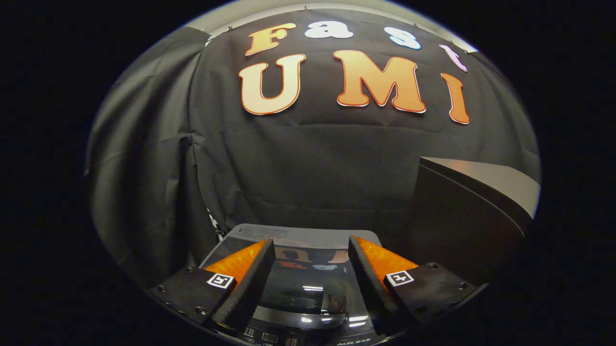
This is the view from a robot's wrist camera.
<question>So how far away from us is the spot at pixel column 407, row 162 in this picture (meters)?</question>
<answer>0.539 meters</answer>
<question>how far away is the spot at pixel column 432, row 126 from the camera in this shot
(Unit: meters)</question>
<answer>0.470 meters</answer>
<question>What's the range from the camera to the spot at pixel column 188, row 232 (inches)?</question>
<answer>23.5 inches</answer>
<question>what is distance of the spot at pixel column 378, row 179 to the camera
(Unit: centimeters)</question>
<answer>58.1 centimeters</answer>
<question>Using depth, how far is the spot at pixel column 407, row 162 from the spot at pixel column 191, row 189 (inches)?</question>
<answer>38.6 inches</answer>
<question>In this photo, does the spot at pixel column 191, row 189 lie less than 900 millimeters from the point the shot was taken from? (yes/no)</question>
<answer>yes</answer>
